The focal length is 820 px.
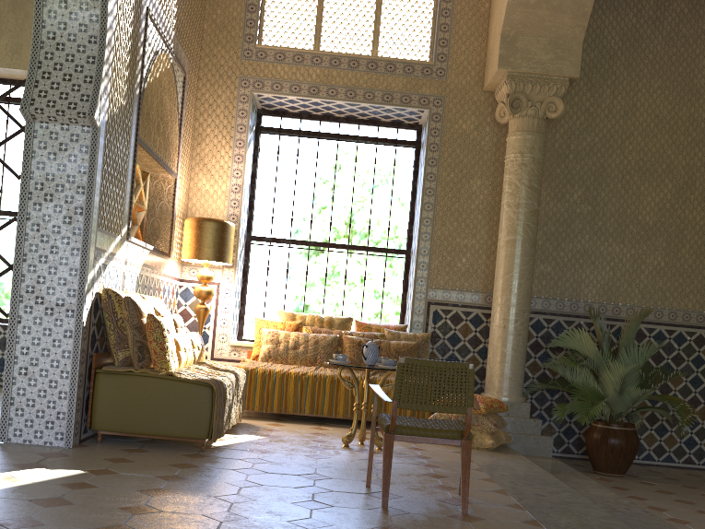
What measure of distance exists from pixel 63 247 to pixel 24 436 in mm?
1855

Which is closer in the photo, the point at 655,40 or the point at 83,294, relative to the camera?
the point at 83,294

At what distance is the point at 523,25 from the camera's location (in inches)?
476

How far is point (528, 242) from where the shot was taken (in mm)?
12164

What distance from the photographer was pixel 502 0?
12293mm

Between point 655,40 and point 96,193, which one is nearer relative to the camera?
point 96,193

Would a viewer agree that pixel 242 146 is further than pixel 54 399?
Yes

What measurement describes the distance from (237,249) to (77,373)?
5381mm

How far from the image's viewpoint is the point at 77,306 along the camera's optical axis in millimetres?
7832

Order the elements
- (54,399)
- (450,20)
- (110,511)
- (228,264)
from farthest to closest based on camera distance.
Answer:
(450,20)
(228,264)
(54,399)
(110,511)

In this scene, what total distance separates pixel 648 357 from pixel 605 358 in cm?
61

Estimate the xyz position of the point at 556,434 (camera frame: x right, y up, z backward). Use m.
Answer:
(3.26, -2.72, -12.86)

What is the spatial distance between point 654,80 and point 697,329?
4.04 meters

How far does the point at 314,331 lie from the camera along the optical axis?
488 inches

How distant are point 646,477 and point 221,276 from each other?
7078 mm

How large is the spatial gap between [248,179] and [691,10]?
760 cm

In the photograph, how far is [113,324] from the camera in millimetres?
8465

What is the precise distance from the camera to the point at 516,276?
1210 cm

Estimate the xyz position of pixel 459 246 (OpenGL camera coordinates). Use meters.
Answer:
(1.70, 0.28, -13.05)

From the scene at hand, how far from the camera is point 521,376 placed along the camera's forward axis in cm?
1207

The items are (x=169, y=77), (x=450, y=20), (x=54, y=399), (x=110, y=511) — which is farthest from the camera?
(x=450, y=20)

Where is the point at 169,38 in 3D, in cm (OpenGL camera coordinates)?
(-237, 291, -1085)

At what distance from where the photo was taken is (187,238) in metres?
11.9
